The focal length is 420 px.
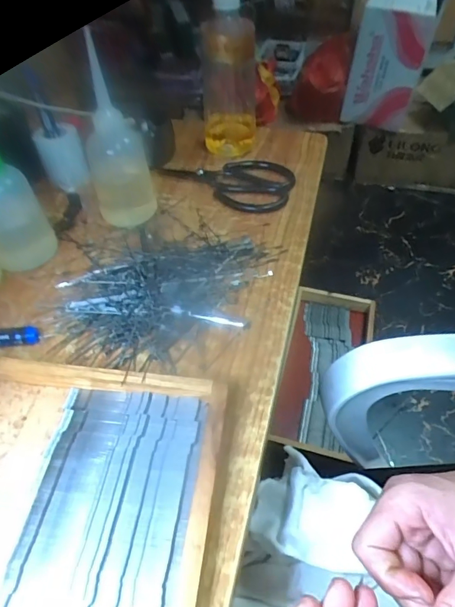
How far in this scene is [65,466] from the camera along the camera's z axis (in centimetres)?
29.0

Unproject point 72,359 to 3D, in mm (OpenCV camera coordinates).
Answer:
(-131, 48, 358)

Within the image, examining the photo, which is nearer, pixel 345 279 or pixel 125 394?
pixel 125 394

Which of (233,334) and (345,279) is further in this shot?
(345,279)

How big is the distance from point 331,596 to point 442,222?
1795mm

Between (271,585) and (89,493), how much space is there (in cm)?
22.1

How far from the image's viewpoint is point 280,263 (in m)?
0.438

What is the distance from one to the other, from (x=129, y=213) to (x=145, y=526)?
338mm

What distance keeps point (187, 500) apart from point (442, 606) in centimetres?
15.9

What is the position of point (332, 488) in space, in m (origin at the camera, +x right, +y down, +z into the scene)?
(0.096, 0.168, 0.383)

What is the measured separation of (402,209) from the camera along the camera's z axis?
1.831 metres

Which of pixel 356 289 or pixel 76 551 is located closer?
pixel 76 551

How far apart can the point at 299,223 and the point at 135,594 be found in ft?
1.249

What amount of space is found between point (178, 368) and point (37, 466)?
12.3cm

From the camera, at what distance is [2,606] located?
237 millimetres

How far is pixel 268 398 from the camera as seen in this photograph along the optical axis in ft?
1.085

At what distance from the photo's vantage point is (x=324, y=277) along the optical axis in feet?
4.815

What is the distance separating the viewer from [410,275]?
149.4cm

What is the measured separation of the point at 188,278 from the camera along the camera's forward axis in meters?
0.411

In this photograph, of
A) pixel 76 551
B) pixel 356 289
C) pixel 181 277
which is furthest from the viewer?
pixel 356 289

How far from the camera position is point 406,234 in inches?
66.23

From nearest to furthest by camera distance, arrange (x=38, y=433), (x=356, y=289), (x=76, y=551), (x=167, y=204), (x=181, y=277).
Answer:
(x=76, y=551), (x=38, y=433), (x=181, y=277), (x=167, y=204), (x=356, y=289)

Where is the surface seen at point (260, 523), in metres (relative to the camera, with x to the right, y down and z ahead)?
(0.030, 0.198, 0.381)
